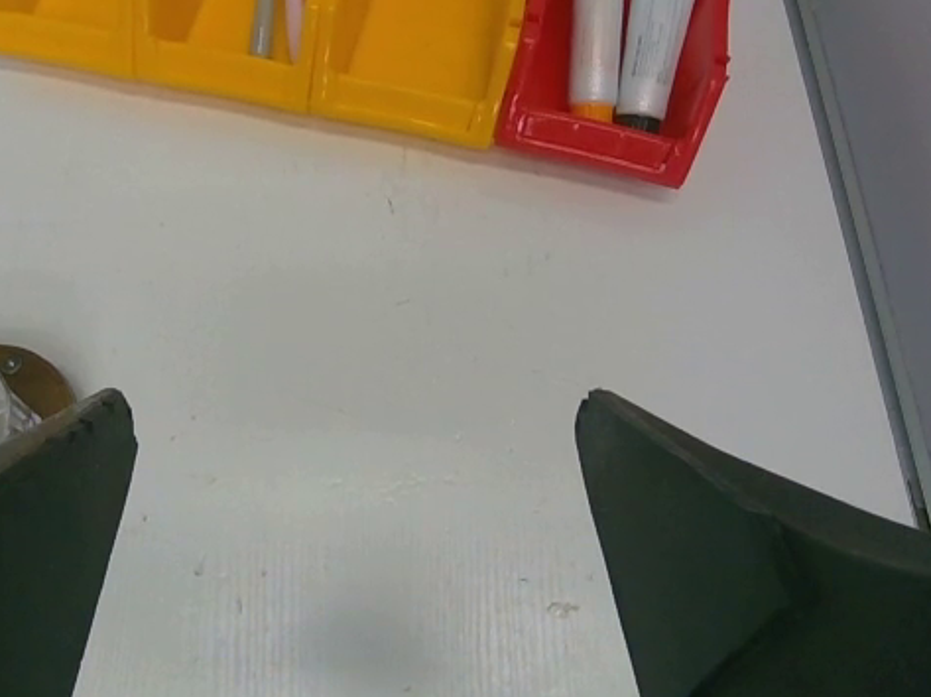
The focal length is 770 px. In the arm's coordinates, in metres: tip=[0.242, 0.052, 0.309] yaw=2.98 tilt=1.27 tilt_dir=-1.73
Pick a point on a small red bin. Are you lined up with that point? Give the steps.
Small red bin: at (538, 125)
Where the gripper would land if lowered vertically: (368, 552)
Error right in the picture ~ 0.104 m
Error up in the picture ~ 0.248 m
Picture right, in the arm's axes = (cos(yaw), sin(yaw)) = (cos(2.98), sin(2.98)) = (-0.987, 0.161)
Picture up, in the arm's axes = (-sin(yaw), cos(yaw)) = (-0.161, -0.987)
Move = error right * picture right + error up * picture up = 0.104 * (-0.987, 0.161) + 0.248 * (-0.161, -0.987) = (-0.143, -0.228) m
Target = tip + move = (0.242, 0.052) + (-0.143, -0.228) = (0.099, -0.176) m
Length of the move = sqrt((-0.143)**2 + (-0.228)**2) = 0.269 m
Lined up (within 0.02 m)? 0.269 >= 0.02, so no
